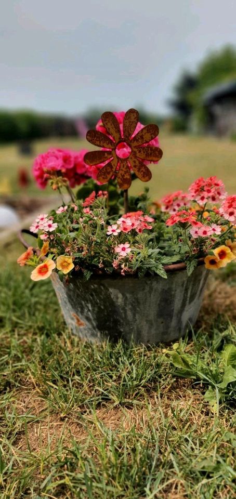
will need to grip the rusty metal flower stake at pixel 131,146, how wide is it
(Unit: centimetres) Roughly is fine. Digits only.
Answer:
13
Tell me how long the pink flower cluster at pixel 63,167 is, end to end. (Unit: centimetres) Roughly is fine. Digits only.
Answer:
13
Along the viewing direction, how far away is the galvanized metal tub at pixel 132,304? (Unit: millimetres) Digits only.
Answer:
987
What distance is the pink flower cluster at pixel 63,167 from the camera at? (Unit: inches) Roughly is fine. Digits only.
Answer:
44
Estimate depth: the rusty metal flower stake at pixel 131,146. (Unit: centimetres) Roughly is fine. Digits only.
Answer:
99
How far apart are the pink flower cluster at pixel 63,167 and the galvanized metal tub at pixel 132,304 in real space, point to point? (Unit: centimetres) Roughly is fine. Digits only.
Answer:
31
